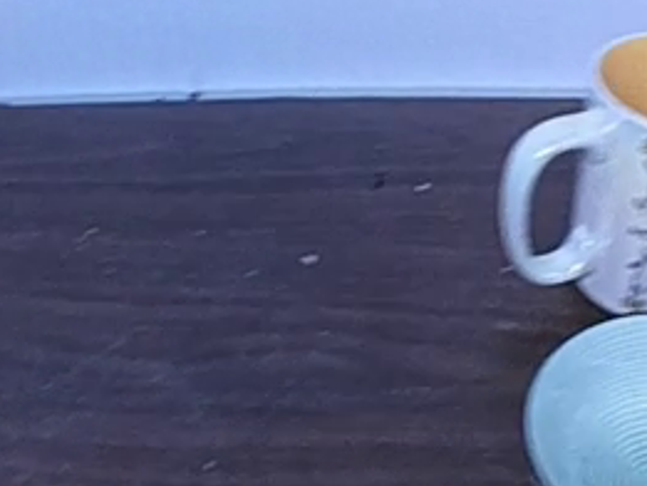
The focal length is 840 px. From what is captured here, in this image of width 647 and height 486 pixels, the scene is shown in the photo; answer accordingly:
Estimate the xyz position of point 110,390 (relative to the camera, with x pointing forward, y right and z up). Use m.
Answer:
(0.400, -0.104, -0.073)

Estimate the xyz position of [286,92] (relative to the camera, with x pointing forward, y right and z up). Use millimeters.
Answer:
(588, -26, 106)

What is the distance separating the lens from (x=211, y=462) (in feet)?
1.201

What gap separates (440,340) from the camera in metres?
0.407

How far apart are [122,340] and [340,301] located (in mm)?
114

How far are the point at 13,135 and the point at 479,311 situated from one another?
365mm

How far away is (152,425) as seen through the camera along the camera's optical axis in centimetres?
38.3

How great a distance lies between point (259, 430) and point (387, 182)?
18.6cm

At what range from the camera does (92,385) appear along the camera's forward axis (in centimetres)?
40.4

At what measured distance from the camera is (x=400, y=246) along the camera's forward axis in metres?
0.458

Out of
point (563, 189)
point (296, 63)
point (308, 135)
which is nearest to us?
point (563, 189)

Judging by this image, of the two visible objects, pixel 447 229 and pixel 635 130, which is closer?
pixel 635 130

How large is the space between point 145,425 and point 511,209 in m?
0.195

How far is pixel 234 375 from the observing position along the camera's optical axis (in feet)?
1.320

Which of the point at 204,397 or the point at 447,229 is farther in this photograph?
the point at 447,229

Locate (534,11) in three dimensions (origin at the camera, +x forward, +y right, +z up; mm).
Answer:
(542, 142, 156)

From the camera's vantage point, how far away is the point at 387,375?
394 mm

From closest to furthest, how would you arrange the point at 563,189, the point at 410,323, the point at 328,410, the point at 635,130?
the point at 635,130, the point at 328,410, the point at 410,323, the point at 563,189

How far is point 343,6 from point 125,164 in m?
0.182

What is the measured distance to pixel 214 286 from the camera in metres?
0.448

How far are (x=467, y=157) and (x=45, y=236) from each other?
0.860 ft

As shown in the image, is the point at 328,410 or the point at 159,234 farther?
the point at 159,234

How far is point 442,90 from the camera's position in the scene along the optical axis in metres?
0.589
